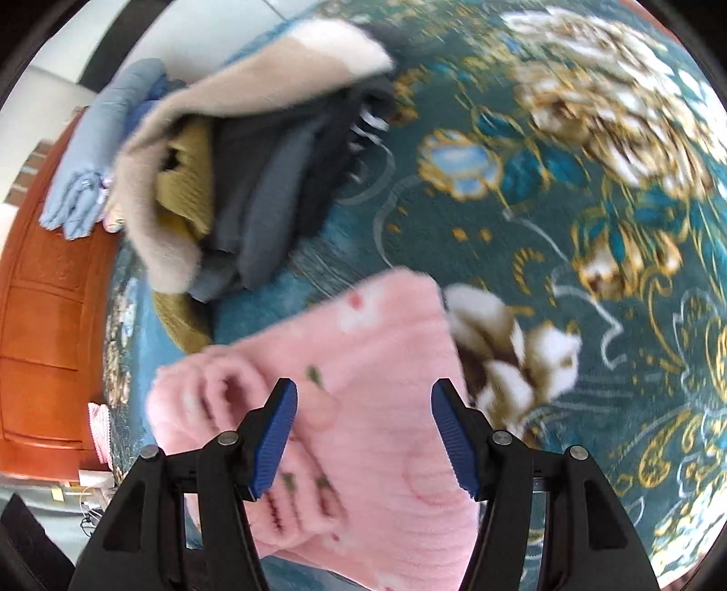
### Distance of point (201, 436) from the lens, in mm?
around 169 mm

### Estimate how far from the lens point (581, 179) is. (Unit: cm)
around 15.6 cm

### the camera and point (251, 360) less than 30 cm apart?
yes

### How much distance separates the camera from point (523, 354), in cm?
around 16.6 cm

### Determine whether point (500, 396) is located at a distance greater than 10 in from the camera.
no

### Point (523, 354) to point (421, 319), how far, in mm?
around 81 mm

